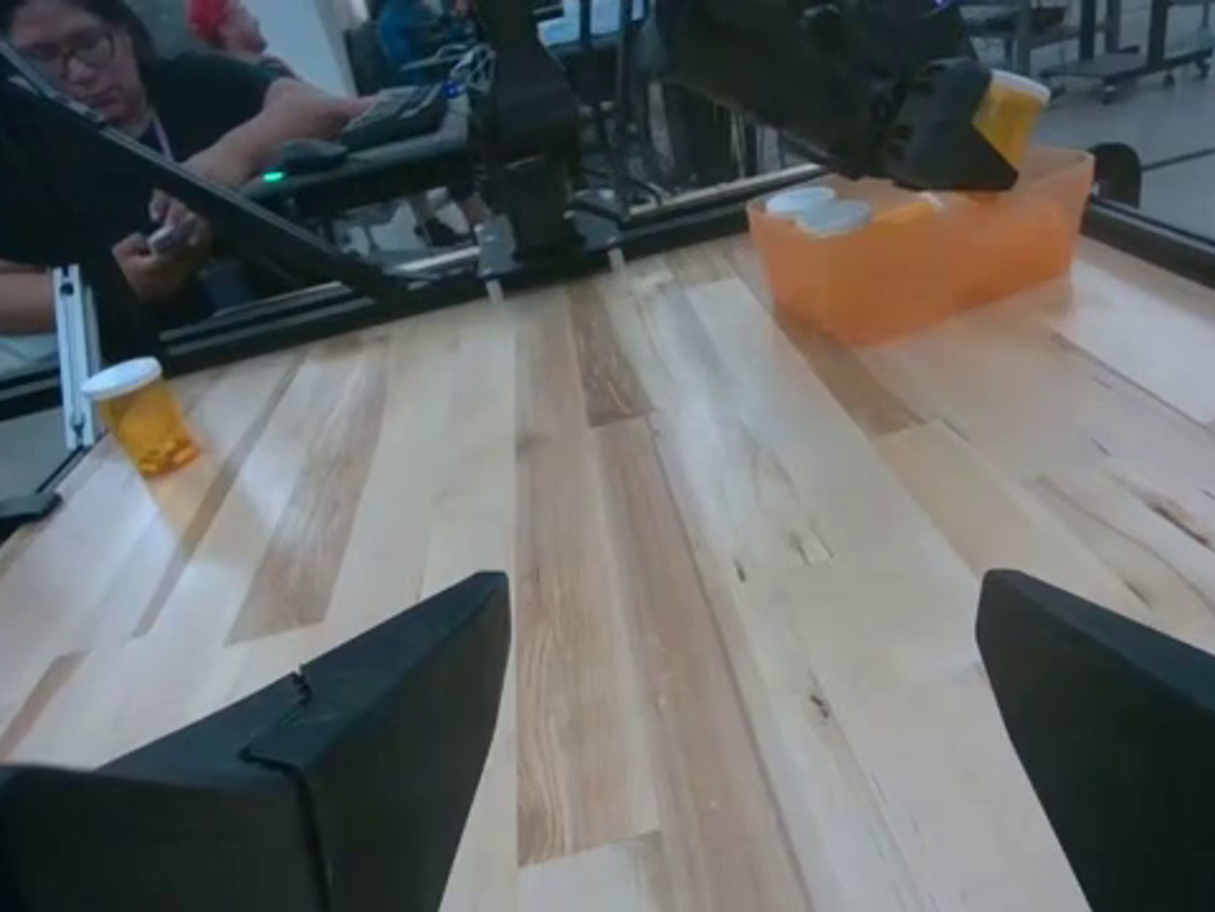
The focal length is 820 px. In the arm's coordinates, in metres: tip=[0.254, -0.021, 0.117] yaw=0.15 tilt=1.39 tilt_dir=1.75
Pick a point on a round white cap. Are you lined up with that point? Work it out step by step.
Round white cap: pixel (831, 219)
Going straight down, the gripper lands: below the image
Gap right in the image ≈ 0.075 m
Gap up in the image ≈ 0.410 m
Image right, in the arm's axes = (cos(yaw), sin(yaw)) = (cos(0.15), sin(0.15)) = (0.989, 0.149)
Image up, in the arm's axes = (-sin(yaw), cos(yaw)) = (-0.149, 0.989)
Move = gap right × image right + gap up × image up = 0.075 × (0.989, 0.149) + 0.410 × (-0.149, 0.989) = (0.013, 0.417) m
New position = tip + move = (0.254, -0.021) + (0.013, 0.417) = (0.267, 0.396) m
Length of the move = √(0.013² + 0.417²) = 0.417 m
Lined up (within 0.02 m)? 0.417 ≥ 0.02, so no
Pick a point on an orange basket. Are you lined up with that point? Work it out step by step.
Orange basket: pixel (950, 252)
Going straight down, the gripper lands: below the image
Gap right in the image ≈ 0.141 m
Gap up in the image ≈ 0.392 m
Image right, in the arm's axes = (cos(yaw), sin(yaw)) = (cos(0.15), sin(0.15)) = (0.989, 0.149)
Image up, in the arm's axes = (-sin(yaw), cos(yaw)) = (-0.149, 0.989)
Move = gap right × image right + gap up × image up = 0.141 × (0.989, 0.149) + 0.392 × (-0.149, 0.989) = (0.081, 0.409) m
New position = tip + move = (0.254, -0.021) + (0.081, 0.409) = (0.335, 0.388) m
Length of the move = √(0.081² + 0.409²) = 0.417 m
Lined up (within 0.02 m)? 0.417 ≥ 0.02, so no
